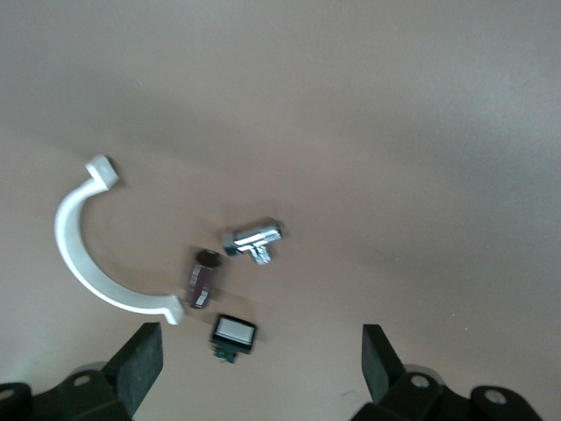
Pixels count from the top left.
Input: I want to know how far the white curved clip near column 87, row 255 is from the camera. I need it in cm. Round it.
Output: 39 cm
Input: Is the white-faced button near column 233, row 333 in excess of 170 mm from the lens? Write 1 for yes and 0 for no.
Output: 1
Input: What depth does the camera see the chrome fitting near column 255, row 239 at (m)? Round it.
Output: 0.34 m
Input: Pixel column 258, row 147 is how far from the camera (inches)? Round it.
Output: 12 in
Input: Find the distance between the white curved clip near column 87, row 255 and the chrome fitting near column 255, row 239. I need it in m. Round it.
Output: 0.20 m
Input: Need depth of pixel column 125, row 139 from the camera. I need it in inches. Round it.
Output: 13 in
